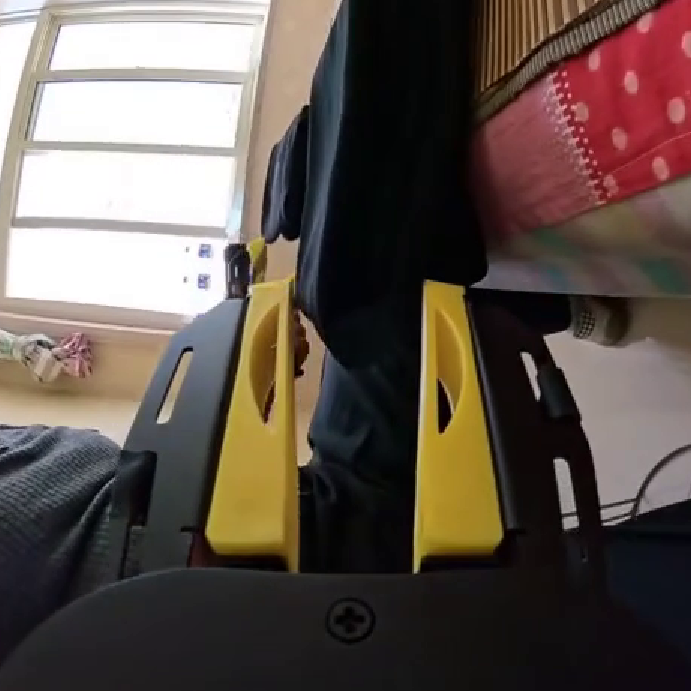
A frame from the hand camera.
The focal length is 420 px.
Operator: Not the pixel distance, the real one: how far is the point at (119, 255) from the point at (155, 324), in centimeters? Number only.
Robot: 41.8
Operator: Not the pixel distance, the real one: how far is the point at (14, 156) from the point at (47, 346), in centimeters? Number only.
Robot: 114.4
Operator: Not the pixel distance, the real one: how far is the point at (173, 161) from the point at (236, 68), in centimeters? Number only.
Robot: 61.0
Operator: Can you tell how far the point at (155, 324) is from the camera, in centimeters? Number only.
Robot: 203.3
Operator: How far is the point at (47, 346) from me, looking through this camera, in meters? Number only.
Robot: 1.735
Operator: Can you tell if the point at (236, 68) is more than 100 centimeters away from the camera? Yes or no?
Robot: yes
